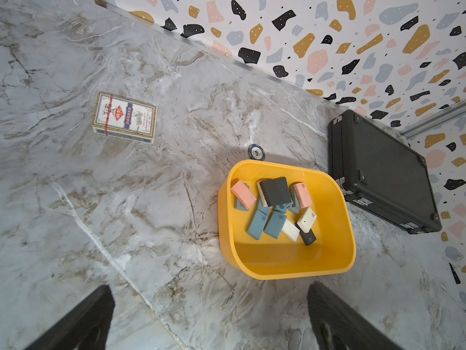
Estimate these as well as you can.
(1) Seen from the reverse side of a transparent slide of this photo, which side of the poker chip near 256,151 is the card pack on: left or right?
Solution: Right.
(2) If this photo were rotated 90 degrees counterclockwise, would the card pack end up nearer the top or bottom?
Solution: Bottom.
